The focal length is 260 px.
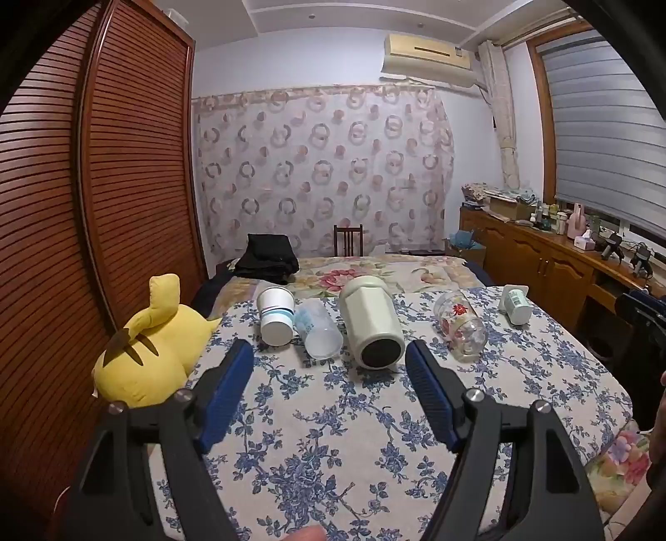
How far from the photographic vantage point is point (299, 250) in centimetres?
220.1

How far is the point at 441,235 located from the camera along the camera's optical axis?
2173mm

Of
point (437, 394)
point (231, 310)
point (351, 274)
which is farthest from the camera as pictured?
point (351, 274)

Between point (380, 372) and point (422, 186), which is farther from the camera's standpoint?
point (422, 186)

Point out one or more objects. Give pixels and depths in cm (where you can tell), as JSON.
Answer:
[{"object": "small white-green cup", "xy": [515, 304], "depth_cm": 38.3}, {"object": "black bag", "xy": [267, 260], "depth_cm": 126.9}, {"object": "cluttered wooden sideboard", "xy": [562, 250]}, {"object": "yellow plush toy", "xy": [152, 346], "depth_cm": 50.5}, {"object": "blue-flowered cloth", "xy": [333, 416], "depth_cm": 26.1}, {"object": "clear plastic cup", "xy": [319, 329]}]

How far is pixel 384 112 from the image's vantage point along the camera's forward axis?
1.790 meters

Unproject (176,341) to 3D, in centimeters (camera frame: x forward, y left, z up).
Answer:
(56.5, 40.5, -17.1)

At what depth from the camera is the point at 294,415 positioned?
0.856ft

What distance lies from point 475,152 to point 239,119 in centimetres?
212.1

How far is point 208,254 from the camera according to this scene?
2169 millimetres

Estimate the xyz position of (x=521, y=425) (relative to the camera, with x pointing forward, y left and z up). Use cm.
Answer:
(5.5, -6.2, -4.9)

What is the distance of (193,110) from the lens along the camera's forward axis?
1.657 m

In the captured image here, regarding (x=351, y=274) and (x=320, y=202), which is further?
(x=320, y=202)

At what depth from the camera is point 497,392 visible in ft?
0.853

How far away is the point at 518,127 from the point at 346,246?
6.332 feet

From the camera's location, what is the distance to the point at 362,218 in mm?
2136

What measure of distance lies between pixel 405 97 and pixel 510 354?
2.196 metres

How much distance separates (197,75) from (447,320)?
2.667m
